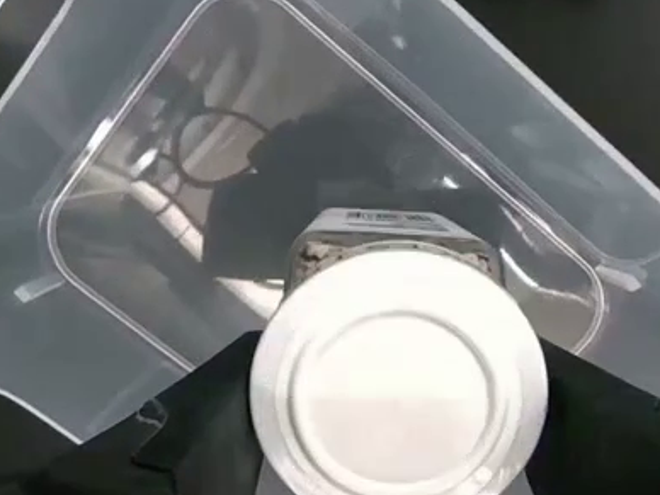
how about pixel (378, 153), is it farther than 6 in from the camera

Yes.

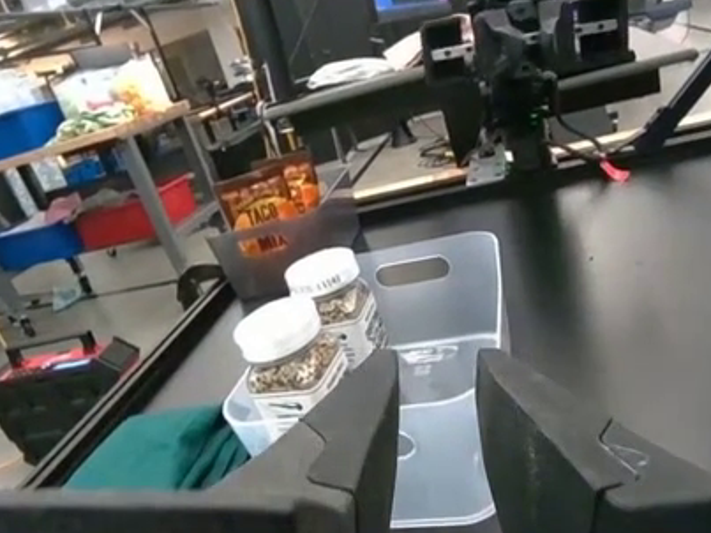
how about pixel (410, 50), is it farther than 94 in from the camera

No.

